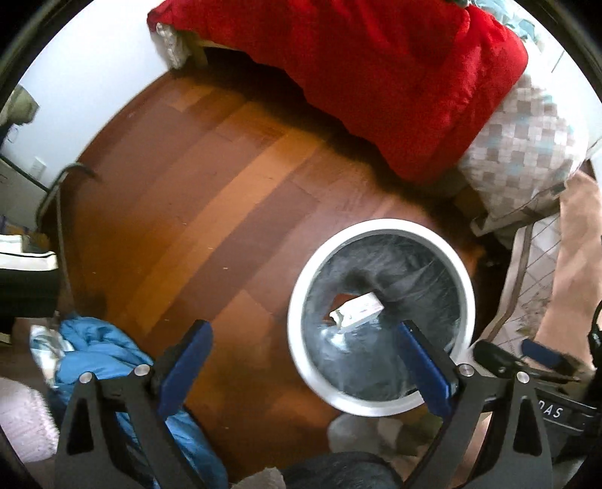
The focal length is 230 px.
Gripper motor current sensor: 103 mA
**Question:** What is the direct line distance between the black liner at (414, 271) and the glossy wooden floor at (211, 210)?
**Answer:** Around 52.3 centimetres, point to point.

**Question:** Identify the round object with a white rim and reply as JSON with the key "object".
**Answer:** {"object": "trash bin"}

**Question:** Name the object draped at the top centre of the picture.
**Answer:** It is a red blanket or similar piece of fabric.

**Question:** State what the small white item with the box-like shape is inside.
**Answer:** The small white item is inside the round bin with the dark liner.

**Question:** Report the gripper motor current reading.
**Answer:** 103 mA

